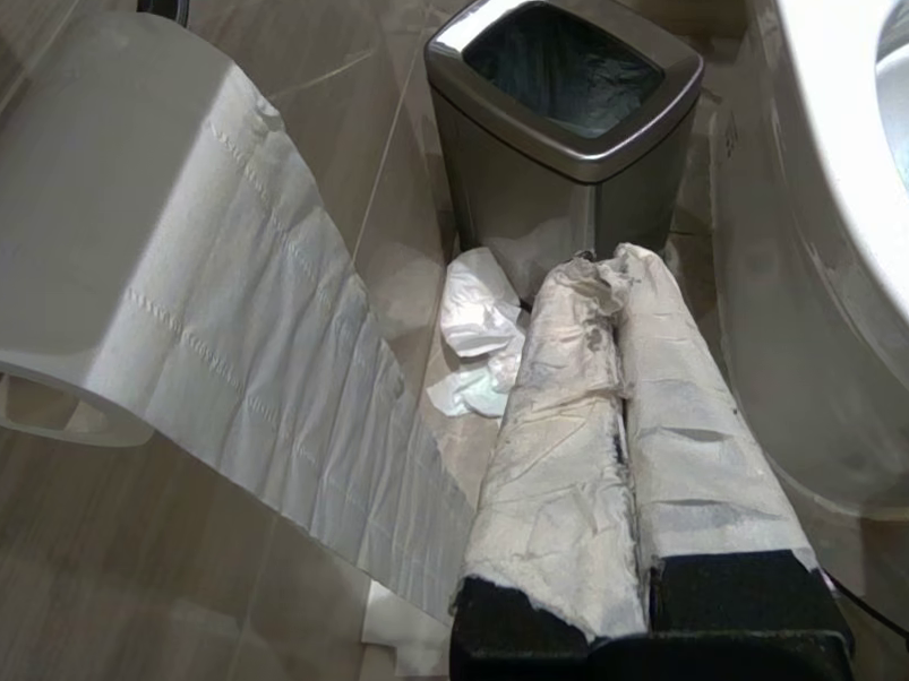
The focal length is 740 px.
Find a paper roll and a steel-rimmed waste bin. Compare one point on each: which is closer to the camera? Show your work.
Paper roll: pixel (133, 274), depth ≈ 16.6 cm
Steel-rimmed waste bin: pixel (560, 76), depth ≈ 74.6 cm
Comparison: 16.6 < 74.6
Closer: paper roll
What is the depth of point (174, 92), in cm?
19.4
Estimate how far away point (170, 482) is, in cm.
34.6
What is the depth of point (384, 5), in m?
0.60
